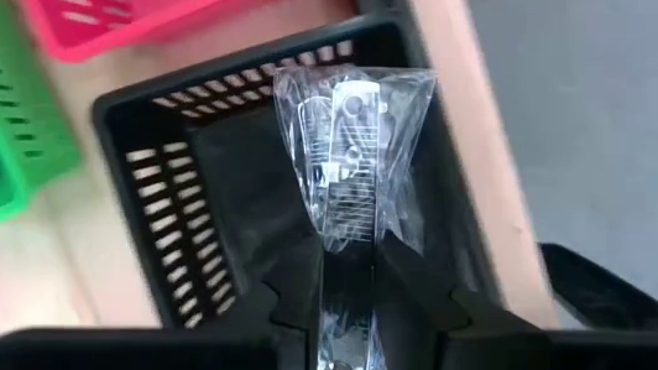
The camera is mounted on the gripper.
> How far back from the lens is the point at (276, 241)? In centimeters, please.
Around 19.3 cm.
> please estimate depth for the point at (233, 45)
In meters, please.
Around 0.181 m.
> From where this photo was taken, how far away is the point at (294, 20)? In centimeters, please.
Around 17.8 cm.
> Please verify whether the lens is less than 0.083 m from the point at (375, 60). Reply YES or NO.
NO.
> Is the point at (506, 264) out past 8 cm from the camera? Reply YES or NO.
YES.
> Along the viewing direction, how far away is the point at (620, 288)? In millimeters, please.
Around 221 mm.
